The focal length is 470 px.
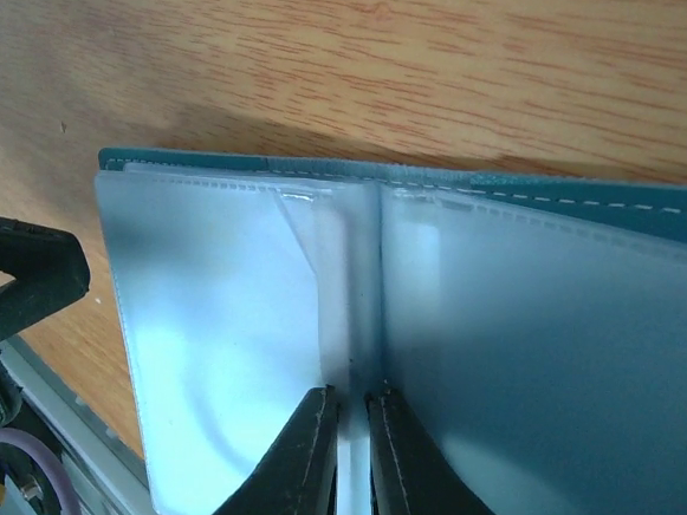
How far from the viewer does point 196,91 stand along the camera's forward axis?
10.6 cm

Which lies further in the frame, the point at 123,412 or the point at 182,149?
the point at 123,412

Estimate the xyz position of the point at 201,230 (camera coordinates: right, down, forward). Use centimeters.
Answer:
(-2.8, -0.5, 9.4)

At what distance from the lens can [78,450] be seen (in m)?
0.23

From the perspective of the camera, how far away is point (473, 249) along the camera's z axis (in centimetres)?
7.1

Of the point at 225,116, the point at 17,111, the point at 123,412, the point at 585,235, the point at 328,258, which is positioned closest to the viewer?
the point at 585,235

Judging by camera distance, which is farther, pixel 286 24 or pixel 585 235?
pixel 286 24

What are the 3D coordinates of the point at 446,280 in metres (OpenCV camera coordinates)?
(0.017, 0.004, 0.076)

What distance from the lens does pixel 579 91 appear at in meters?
0.06

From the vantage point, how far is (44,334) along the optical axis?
21.9cm

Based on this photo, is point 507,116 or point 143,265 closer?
point 507,116

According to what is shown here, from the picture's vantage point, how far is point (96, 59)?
0.13 metres

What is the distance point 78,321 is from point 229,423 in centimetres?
11.4

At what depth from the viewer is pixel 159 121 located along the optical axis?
118mm

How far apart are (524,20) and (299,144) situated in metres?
0.05

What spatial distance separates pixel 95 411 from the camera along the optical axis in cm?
20.7

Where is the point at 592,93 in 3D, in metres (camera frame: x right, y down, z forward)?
(0.033, -0.022, 0.060)

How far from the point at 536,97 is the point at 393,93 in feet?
0.08

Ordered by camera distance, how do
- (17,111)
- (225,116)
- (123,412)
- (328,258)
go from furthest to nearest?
(123,412) → (17,111) → (225,116) → (328,258)

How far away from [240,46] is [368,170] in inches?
1.54

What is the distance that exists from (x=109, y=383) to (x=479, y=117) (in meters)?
0.18

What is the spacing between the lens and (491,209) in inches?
2.68

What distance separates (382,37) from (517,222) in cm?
3.7
